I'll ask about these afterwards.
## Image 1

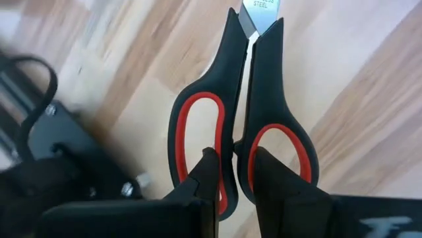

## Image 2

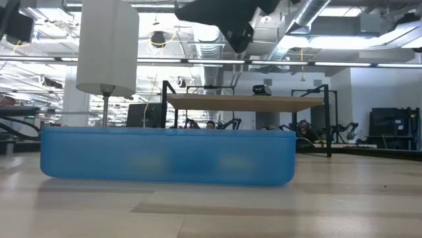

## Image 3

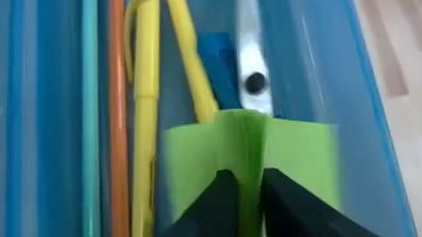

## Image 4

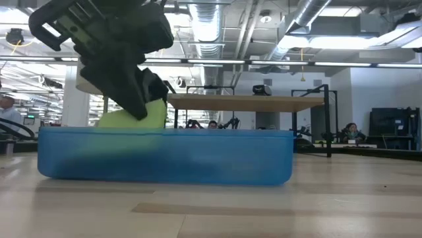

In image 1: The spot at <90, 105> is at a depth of 0.218 m.
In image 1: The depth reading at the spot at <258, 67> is 0.096 m.
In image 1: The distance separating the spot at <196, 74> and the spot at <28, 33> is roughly 0.206 m.
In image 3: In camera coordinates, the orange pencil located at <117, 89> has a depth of 0.158 m.
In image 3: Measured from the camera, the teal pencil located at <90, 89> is 0.159 m away.
